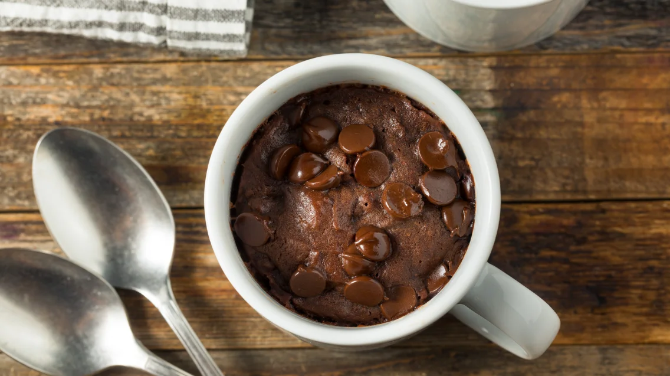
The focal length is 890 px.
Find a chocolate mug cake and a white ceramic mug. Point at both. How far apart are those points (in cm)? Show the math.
Chocolate mug cake: pixel (351, 204), depth ≈ 26.3 cm
White ceramic mug: pixel (469, 278), depth ≈ 25.1 cm
Difference in the image plane ≈ 3.9 cm
Depth difference = 26.3 - 25.1 = 1.2 cm
Distance = √(difference in the image plane² + depth difference²) = √(3.9² + 1.2²) = 4.1 cm
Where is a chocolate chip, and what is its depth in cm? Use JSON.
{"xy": [438, 187], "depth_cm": 26.1}
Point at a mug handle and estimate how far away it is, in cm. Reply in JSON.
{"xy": [508, 313], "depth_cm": 26.6}
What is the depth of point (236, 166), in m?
0.265
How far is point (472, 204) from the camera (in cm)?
26.4
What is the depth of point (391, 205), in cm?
25.9
